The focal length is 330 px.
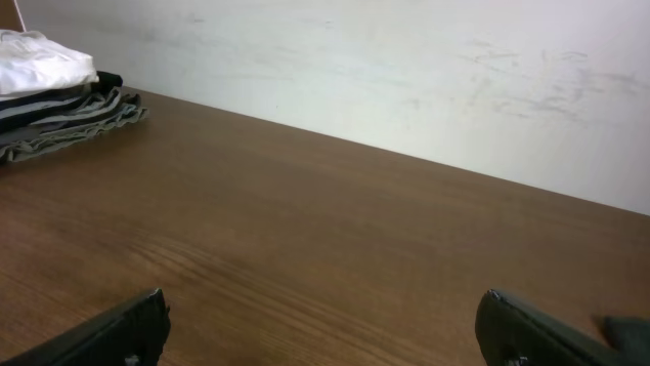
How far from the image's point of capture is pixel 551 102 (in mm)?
505

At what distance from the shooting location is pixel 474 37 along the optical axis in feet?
1.65

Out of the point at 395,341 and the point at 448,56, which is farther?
the point at 448,56

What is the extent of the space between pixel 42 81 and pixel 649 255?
845 mm

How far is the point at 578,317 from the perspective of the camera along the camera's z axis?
33.1 cm

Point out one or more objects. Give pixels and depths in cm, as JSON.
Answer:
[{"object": "pale wall", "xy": [408, 70], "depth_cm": 55.8}]

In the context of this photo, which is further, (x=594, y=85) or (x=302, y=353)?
(x=594, y=85)

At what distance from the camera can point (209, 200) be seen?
0.43 meters

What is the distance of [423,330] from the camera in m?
0.30

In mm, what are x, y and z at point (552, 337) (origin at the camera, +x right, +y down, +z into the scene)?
(45, 31, 66)

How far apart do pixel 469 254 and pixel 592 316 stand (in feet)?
0.41

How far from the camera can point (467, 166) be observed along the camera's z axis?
1.948 feet

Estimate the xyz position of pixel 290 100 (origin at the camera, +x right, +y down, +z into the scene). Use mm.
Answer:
(-69, -163, 659)

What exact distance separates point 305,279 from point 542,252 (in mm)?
303

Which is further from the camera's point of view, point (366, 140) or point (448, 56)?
point (366, 140)

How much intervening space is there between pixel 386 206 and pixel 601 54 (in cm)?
36.6

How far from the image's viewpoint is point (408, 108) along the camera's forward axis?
1.920 feet

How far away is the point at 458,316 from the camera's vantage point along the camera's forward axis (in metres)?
0.32
